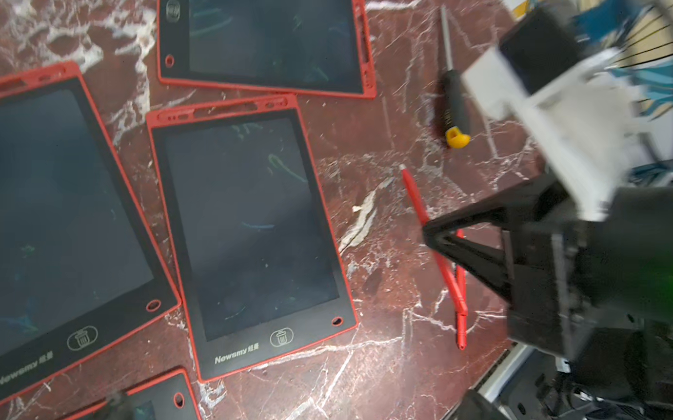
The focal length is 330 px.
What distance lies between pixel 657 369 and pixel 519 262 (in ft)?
0.68

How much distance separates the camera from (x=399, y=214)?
1.147ft

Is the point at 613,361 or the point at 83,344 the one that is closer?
the point at 83,344

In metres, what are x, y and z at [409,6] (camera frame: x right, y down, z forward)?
(0.086, -0.236, 0.427)

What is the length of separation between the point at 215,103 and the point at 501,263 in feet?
0.87

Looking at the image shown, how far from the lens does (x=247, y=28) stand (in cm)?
33.4

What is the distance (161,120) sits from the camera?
282mm

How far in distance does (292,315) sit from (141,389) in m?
0.13

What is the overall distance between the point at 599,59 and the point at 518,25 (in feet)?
0.12

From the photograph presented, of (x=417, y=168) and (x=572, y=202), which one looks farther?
(x=417, y=168)

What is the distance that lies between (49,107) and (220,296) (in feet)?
0.68

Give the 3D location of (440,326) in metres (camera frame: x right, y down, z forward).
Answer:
(0.100, 0.109, 0.337)

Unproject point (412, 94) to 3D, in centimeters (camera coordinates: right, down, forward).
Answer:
(8.4, -12.4, 39.5)

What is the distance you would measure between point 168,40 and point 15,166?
16.6 centimetres

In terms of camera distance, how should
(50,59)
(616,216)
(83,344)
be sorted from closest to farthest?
1. (616,216)
2. (83,344)
3. (50,59)

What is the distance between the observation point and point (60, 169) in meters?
0.24

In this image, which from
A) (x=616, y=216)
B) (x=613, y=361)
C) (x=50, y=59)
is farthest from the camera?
(x=613, y=361)

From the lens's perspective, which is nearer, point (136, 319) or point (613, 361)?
point (136, 319)

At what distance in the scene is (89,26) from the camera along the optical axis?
0.912 ft

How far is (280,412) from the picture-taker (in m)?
0.26

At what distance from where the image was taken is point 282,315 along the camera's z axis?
11.00 inches

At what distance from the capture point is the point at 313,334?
0.28m

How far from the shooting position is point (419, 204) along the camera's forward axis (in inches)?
13.82
